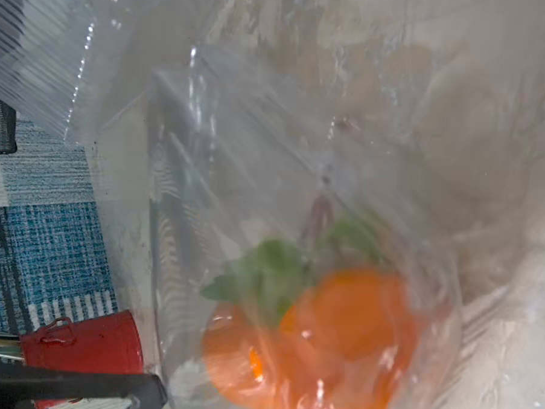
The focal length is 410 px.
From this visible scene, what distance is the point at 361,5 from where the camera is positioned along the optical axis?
171mm

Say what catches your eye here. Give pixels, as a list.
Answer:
- oranges (335,365)

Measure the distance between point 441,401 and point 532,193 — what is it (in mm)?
87

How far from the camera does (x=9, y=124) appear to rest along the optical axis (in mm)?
587

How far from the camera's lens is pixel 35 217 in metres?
0.76

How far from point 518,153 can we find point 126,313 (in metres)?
0.60

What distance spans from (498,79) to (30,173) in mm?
778

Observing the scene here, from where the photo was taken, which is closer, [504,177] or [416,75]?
[504,177]

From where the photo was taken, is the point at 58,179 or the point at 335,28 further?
the point at 58,179

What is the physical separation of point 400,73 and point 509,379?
0.11 metres

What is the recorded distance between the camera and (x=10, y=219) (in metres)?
0.74

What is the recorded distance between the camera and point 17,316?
712 mm

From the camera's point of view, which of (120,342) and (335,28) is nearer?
(335,28)

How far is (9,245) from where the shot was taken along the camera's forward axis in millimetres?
733

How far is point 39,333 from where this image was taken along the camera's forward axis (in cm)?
57.2

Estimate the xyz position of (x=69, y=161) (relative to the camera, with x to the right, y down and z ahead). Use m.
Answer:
(-0.313, -0.058, 0.797)

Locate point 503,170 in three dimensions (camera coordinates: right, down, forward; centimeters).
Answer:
(7.3, -1.1, 11.8)

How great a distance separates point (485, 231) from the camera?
4.89 inches
